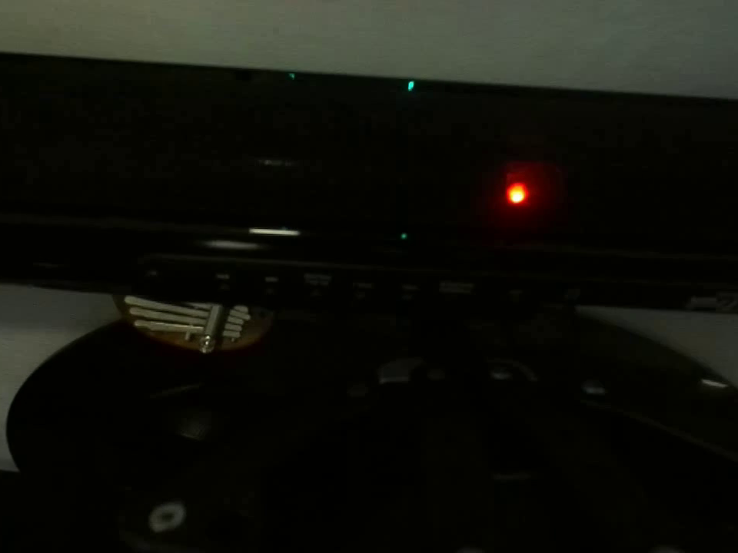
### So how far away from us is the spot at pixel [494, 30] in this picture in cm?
20.2 centimeters

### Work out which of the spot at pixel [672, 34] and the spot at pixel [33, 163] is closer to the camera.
the spot at pixel [33, 163]

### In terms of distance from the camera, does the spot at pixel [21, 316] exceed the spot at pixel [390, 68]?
yes

